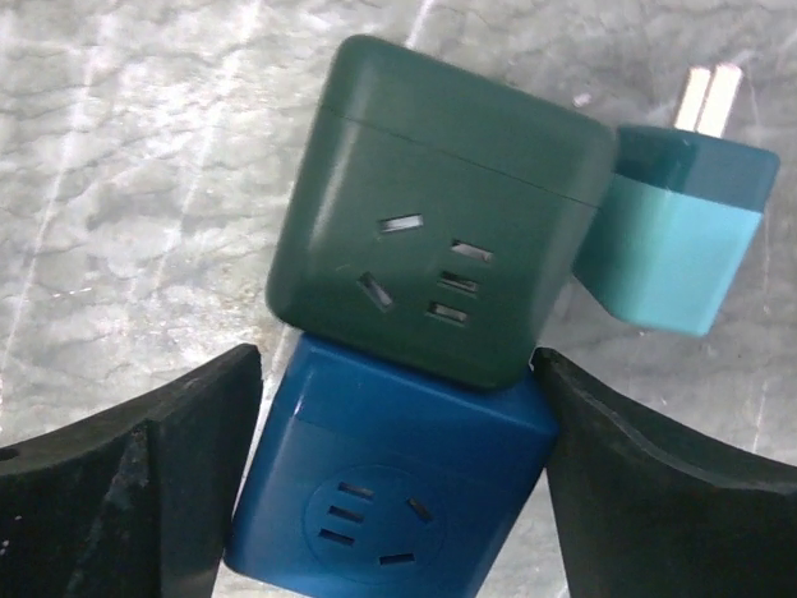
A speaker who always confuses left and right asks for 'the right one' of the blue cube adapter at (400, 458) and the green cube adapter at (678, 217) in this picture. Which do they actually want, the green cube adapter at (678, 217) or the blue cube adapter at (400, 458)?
the blue cube adapter

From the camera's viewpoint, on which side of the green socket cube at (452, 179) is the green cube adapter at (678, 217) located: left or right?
right

